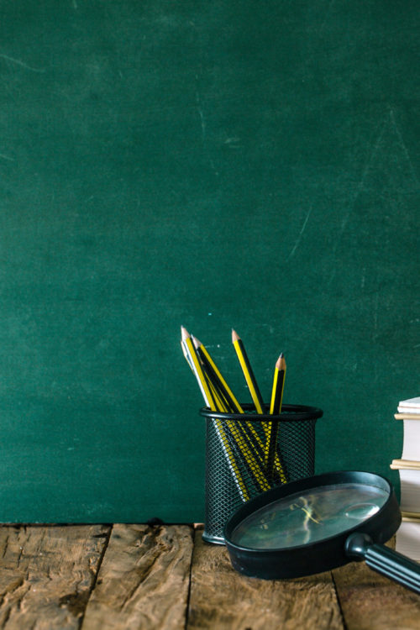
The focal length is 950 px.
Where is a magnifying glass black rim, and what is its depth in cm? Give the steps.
Position in the image: (318, 548)
Endpoints: (231, 558), (396, 501)
Span in pixels = √((396 - 231)² + (558 - 501)²) = 175 px
Actual span ≈ 11.6 cm
Depth = focal length · actual span / span in pixels = 950 · 11.6 / 175 = 63.0 cm
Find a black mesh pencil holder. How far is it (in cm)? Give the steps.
Position in the image: (254, 457)
Endpoints: (203, 532), (312, 406)
Span in pixels = √((312 - 203)² + (532 - 406)²) = 167 px
Actual span ≈ 13.1 cm
Depth = focal length · actual span / span in pixels = 950 · 13.1 / 167 = 74.5 cm
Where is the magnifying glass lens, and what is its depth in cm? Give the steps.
Position in the image: (308, 517)
Endpoints: (231, 538), (389, 493)
Span in pixels = √((389 - 231)² + (538 - 493)²) = 164 px
Actual span ≈ 11.7 cm
Depth = focal length · actual span / span in pixels = 950 · 11.7 / 164 = 67.8 cm
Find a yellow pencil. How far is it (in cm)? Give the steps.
Position in the image: (212, 406)
Endpoints: (182, 326), (246, 499)
Span in pixels = √((246 - 182)² + (499 - 326)²) = 184 px
Actual span ≈ 14.6 cm
Depth = focal length · actual span / span in pixels = 950 · 14.6 / 184 = 75.4 cm
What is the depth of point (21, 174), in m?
0.825
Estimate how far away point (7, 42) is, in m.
0.822
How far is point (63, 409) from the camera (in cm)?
82.2
